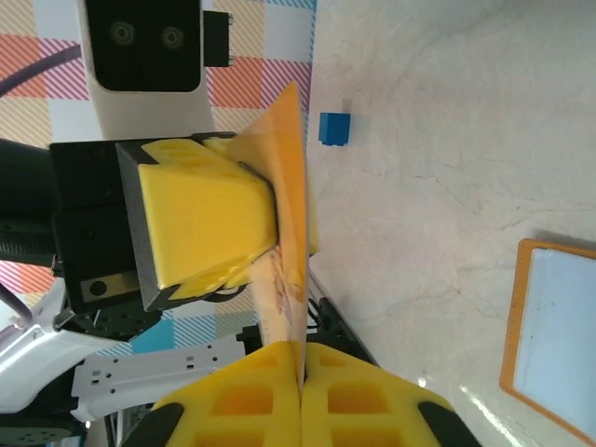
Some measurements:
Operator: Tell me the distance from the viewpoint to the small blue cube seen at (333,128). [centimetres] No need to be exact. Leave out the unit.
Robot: 49
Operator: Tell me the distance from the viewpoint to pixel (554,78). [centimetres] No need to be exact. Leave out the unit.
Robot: 22
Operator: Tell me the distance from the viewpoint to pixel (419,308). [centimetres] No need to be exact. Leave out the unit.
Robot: 35
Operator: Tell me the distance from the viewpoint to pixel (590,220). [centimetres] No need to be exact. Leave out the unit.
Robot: 20
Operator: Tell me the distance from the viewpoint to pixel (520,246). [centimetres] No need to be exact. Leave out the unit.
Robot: 24
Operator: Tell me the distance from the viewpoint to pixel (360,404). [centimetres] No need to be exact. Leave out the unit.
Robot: 7
